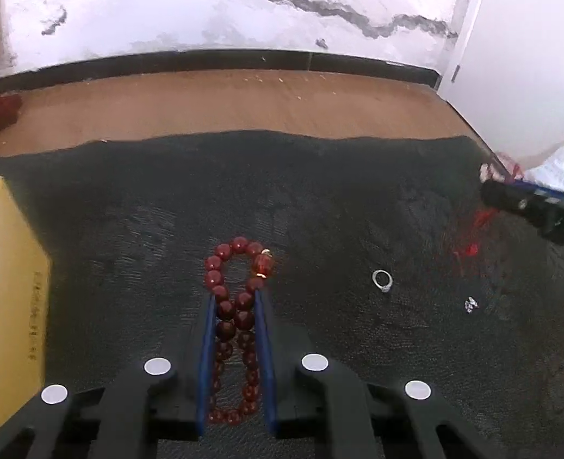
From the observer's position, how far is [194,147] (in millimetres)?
370

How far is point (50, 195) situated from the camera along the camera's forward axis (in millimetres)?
290

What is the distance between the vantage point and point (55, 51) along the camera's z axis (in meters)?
1.07

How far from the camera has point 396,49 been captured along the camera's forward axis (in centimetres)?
152.0

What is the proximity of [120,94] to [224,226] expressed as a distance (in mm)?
1215

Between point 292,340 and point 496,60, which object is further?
point 496,60

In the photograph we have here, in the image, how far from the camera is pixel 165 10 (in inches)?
44.01

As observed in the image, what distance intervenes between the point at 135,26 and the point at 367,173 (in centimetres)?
129.3

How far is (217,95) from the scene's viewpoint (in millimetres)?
1272

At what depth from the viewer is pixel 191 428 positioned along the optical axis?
0.07 metres

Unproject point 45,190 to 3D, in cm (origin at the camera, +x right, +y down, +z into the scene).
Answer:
(-25.3, -4.1, 29.4)

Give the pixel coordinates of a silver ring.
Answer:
(383, 281)

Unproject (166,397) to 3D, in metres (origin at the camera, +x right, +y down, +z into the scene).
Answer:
(-0.026, 0.041, 0.069)

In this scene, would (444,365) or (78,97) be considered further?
(78,97)

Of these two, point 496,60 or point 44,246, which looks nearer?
point 44,246

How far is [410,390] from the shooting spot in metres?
0.07

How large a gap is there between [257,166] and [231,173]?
0.105 ft

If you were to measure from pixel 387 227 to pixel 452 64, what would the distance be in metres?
1.72
